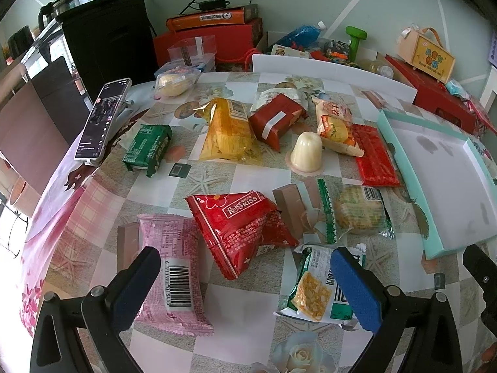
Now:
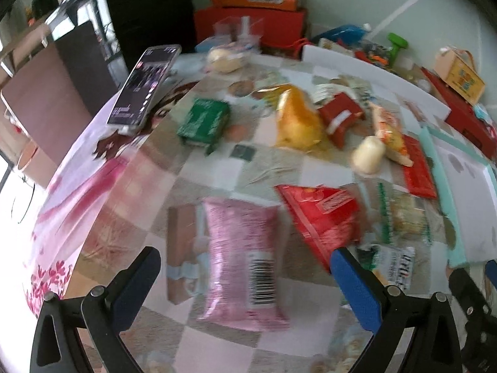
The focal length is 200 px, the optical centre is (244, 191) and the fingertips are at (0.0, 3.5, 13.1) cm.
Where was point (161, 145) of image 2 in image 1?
[111, 172]
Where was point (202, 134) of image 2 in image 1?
[142, 159]
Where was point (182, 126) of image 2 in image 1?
[126, 153]
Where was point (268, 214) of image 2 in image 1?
[186, 224]
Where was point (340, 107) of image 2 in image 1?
[275, 110]
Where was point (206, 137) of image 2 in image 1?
[145, 161]
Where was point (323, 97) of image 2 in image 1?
[263, 102]
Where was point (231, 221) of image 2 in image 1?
[153, 233]
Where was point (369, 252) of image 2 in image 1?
[301, 254]
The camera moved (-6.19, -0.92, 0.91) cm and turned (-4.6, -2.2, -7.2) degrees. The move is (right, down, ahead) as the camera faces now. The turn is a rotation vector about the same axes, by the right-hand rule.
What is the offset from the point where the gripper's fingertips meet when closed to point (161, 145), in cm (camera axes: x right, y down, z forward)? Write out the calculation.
Match in image 1: (111, 172)
Lens distortion: too large to triangulate
Depth by eye ≈ 20.5 cm
Right of the camera ≈ -9.3 cm
Down from the camera ≈ -5.1 cm
From the fingertips = (right, down, depth) - fingertips = (-9.3, -5.1, 20.5) - (0.0, 3.5, 13.1) = (-9.3, -8.6, 7.4) cm
Between the fingers? no
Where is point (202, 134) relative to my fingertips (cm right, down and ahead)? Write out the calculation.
Match in image 1: (142, 159)
Lens distortion: too large to triangulate
Depth by eye ≈ 20.5 cm
Right of the camera ≈ -4.5 cm
Down from the camera ≈ -6.0 cm
From the fingertips = (right, down, depth) - fingertips = (-4.5, -6.0, 20.5) - (0.0, 3.5, 13.1) = (-4.5, -9.5, 7.4) cm
Between the fingers? no
